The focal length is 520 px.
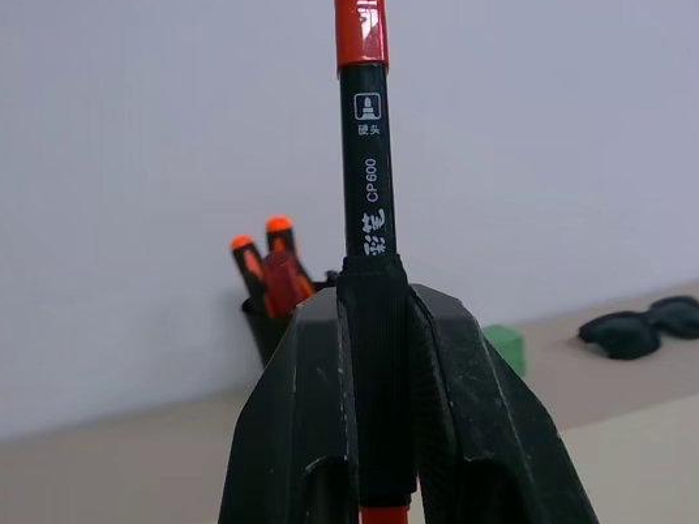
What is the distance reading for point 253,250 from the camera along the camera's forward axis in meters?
0.470

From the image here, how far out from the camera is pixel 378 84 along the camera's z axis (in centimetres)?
9.9

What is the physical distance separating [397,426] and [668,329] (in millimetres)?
529

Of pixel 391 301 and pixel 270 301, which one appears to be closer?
pixel 391 301

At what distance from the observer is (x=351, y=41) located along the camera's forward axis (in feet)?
0.327

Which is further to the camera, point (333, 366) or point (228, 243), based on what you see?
point (228, 243)

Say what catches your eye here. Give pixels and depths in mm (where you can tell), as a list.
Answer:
- green block [506, 346]
- marker [365, 138]: 97 mm

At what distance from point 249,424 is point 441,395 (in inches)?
0.97

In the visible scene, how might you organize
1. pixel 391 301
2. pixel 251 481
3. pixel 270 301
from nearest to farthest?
pixel 251 481 → pixel 391 301 → pixel 270 301

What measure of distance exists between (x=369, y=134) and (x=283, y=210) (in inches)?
16.92

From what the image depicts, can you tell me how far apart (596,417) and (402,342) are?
0.378 m

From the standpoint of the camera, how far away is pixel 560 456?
62mm

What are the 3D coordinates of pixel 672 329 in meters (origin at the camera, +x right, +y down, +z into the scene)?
(0.319, 0.066, 0.519)

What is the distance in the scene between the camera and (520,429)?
6.4cm

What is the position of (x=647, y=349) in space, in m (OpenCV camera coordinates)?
(0.279, 0.083, 0.492)

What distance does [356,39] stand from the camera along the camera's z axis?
0.099m

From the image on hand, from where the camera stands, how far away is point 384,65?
0.101m

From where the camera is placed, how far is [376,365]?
0.301 ft
